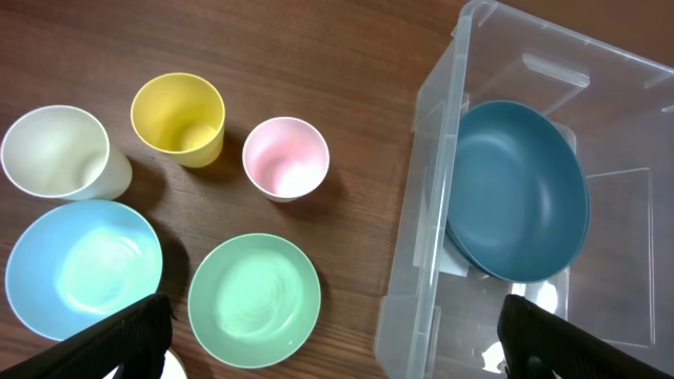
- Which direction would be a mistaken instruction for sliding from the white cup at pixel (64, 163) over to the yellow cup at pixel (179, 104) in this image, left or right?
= left
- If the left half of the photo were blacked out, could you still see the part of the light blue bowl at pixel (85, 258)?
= no
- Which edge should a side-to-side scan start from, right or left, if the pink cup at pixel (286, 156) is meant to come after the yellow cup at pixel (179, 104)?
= left
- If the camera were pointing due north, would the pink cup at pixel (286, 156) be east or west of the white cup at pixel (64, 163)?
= east
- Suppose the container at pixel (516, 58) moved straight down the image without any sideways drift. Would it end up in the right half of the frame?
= yes
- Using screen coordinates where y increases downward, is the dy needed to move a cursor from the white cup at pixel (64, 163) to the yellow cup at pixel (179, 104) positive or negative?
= negative
